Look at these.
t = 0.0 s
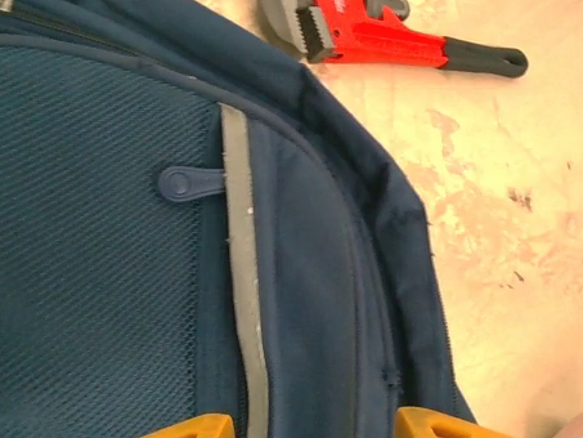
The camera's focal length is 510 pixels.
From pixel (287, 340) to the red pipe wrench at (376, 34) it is 26 cm.
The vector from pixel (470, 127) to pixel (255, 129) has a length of 27 cm.
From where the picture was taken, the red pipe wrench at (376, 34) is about 36 cm away.
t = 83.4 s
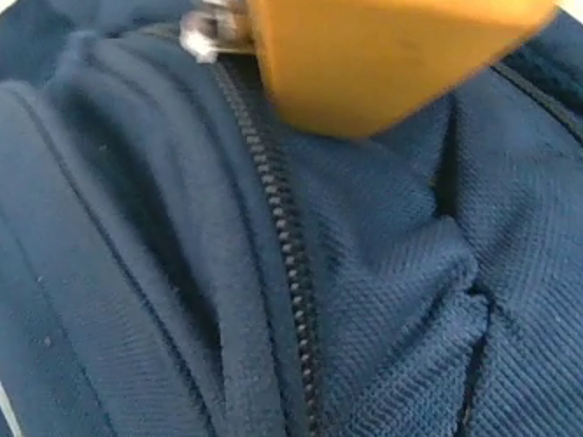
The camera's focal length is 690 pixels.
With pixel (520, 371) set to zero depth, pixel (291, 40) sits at -3 cm.
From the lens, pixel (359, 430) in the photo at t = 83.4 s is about 10 cm away.
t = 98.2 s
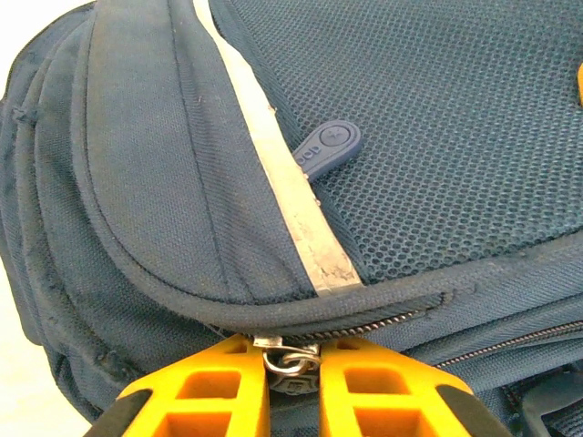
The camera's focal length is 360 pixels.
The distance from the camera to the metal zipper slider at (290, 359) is 8 cm.
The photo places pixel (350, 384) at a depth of 7 cm.
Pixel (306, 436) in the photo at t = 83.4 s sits 8 cm from the camera.
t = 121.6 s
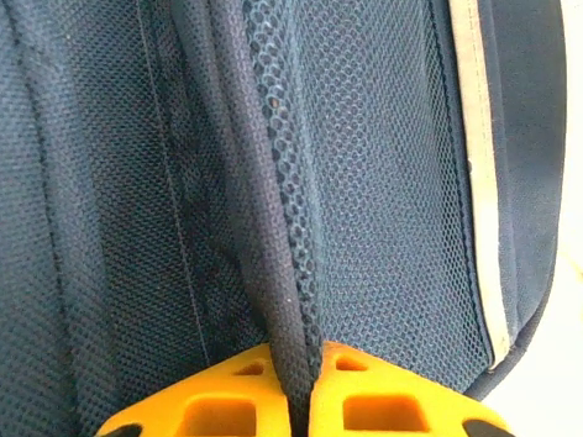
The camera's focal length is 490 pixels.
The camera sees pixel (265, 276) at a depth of 7 cm.
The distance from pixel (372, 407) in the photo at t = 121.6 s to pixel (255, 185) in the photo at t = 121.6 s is 4 cm.
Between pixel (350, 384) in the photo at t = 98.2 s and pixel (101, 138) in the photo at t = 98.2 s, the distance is 10 cm.
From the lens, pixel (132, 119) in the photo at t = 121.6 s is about 10 cm away.
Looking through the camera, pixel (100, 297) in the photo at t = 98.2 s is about 10 cm away.
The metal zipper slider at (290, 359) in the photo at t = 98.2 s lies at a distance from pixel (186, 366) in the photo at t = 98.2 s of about 2 cm.
